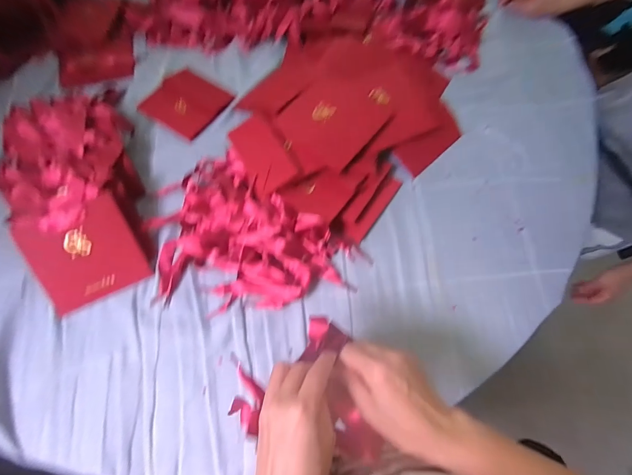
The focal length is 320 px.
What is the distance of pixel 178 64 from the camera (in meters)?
0.645

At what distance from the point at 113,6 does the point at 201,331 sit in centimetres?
73.7

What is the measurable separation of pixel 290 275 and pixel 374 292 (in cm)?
12.8

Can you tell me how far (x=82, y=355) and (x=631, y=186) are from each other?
3.305ft

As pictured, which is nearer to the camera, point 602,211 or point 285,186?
point 285,186

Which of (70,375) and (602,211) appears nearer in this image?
(70,375)

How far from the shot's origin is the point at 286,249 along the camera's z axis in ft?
1.520

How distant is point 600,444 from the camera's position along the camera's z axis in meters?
1.146

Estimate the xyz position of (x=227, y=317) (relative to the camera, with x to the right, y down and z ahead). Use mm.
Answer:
(-128, 115, 456)

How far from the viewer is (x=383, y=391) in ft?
0.891

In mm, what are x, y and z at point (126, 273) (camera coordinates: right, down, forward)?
(-285, 54, 477)

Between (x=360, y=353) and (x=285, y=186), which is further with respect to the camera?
(x=285, y=186)

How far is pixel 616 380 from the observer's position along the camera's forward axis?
1198 millimetres

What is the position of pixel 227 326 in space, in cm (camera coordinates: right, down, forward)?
(-12.7, 12.7, 45.3)

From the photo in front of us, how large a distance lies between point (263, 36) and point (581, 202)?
2.193 ft

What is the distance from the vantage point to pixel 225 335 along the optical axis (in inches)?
17.69

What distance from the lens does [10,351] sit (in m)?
0.437

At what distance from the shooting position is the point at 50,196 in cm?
46.9

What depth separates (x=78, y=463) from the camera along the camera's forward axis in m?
0.394

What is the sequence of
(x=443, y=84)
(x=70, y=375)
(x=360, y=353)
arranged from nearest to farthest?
(x=360, y=353)
(x=70, y=375)
(x=443, y=84)

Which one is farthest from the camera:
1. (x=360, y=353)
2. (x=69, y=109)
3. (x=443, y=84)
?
(x=443, y=84)

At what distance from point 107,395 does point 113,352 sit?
53 millimetres

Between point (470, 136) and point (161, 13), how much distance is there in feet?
2.253
